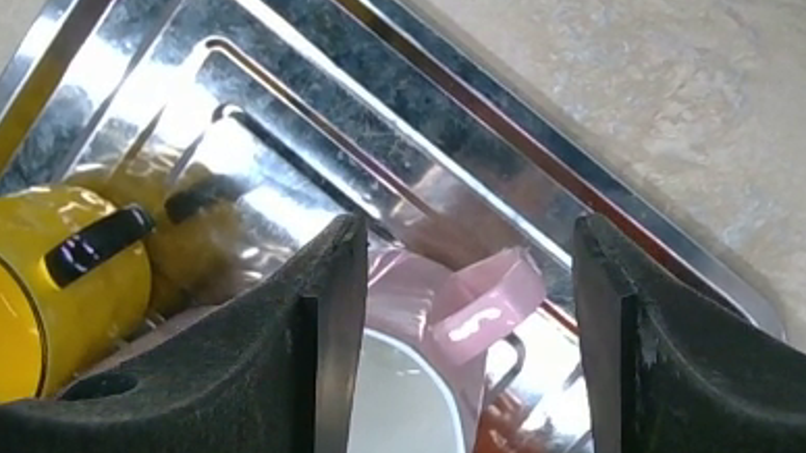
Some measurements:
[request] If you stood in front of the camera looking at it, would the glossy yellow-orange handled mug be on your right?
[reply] yes
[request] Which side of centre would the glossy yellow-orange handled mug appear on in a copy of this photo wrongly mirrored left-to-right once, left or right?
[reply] right
